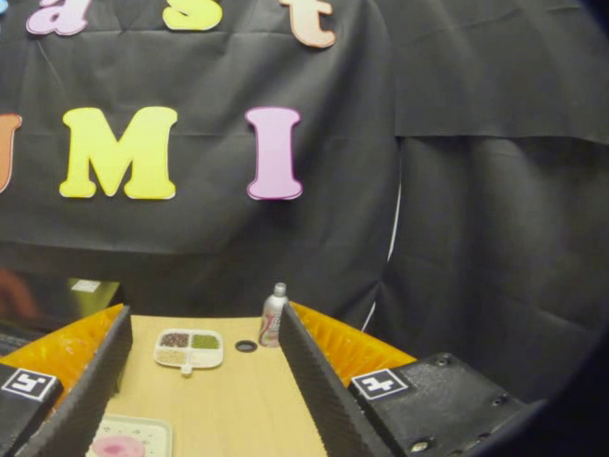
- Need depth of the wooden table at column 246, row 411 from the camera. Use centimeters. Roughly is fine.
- around 44 cm
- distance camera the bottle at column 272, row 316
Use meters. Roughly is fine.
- around 0.63 m
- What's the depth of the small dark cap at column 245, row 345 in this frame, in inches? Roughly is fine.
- around 25 in
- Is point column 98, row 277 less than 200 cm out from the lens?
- yep
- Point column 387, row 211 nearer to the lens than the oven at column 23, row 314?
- nope
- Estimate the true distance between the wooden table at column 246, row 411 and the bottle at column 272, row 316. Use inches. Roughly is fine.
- around 10 in
